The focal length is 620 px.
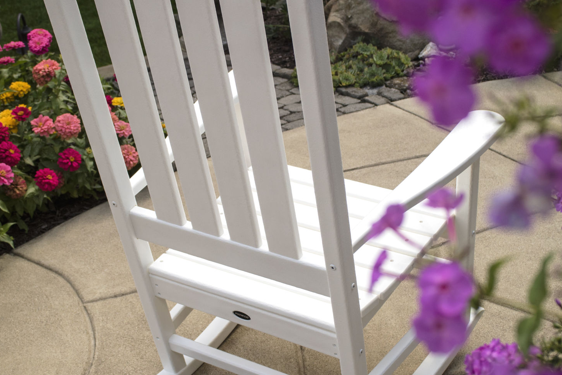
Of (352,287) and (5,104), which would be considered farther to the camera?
(5,104)

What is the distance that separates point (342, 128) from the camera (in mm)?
3261

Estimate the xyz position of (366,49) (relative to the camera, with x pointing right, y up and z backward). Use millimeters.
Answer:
(557, 899, -4082)

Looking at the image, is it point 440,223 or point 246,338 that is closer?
point 440,223

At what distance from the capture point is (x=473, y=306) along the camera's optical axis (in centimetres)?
28

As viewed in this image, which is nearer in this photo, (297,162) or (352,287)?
(352,287)

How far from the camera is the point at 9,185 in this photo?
2.51 m

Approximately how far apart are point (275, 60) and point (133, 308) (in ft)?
8.36

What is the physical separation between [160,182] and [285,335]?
46 cm

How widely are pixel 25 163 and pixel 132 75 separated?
1634mm

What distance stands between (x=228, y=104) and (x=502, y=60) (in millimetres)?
952

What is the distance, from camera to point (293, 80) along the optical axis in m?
3.76

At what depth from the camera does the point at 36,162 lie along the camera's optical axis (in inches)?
110

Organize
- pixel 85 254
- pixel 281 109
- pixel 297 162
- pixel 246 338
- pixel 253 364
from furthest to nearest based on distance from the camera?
pixel 281 109
pixel 297 162
pixel 85 254
pixel 246 338
pixel 253 364

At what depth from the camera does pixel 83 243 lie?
2583 mm

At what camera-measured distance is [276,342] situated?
2.04m

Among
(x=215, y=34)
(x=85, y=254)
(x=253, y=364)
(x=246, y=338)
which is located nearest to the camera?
(x=215, y=34)

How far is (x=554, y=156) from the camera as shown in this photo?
232 millimetres

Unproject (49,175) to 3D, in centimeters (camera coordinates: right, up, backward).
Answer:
(-93, 5, -252)

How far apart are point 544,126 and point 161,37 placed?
0.99m

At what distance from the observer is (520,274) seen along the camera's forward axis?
2.14m

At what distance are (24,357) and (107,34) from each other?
50.5 inches

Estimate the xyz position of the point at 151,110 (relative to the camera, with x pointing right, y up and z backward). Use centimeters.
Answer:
(-27, 16, -131)
